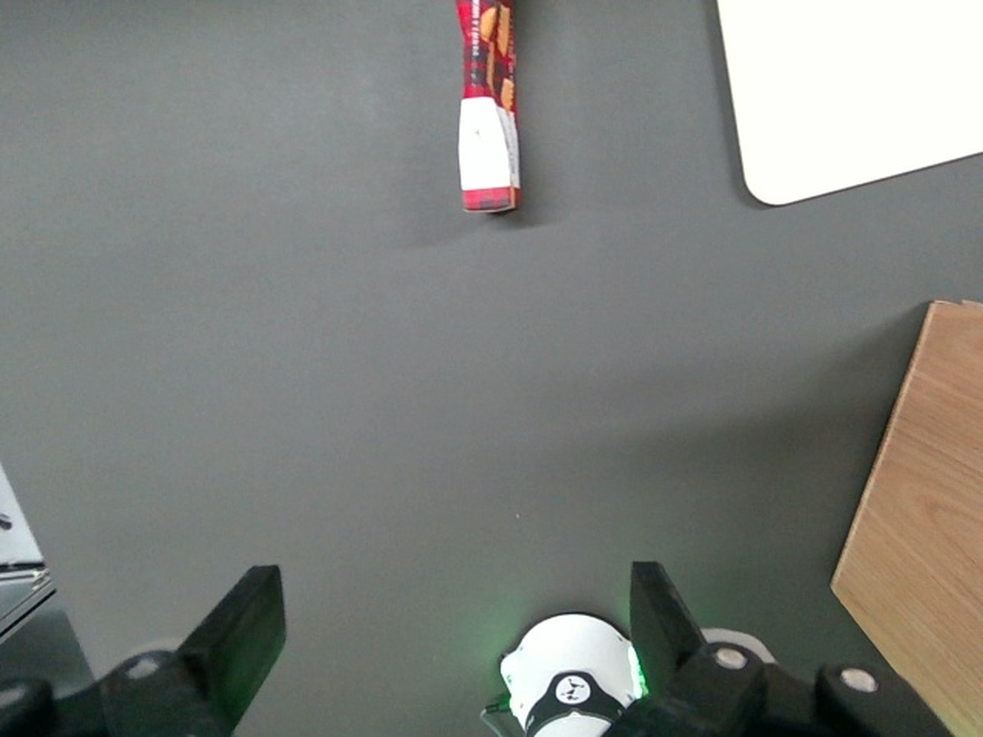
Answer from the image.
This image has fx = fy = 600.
to point at the red cookie box at x=490, y=109 how must the gripper move in left right and up down
Answer in inches.
0.4 in to the right and 8.6 in up.
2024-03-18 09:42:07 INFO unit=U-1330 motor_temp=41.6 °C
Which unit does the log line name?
U-1330
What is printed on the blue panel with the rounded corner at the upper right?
The panel is white, and its visible part is blank.
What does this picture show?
It shows a gripper's view of a mostly empty grey surface with a few objects around its edges.
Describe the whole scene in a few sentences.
A plain grey surface is seen from above, with a red snack package at the top, a white flat panel with a rounded corner at the upper right, and a wood-grain object at the right edge. Two black gripper fingers reach in from the bottom, near a white and black device with a green glow. Part of a silvery metallic object shows at the lower left.
How far is the red cookie box at x=490, y=109 in front of your fingers, counting only the gripper's forward direction? Answer in inches.
15.0 in.
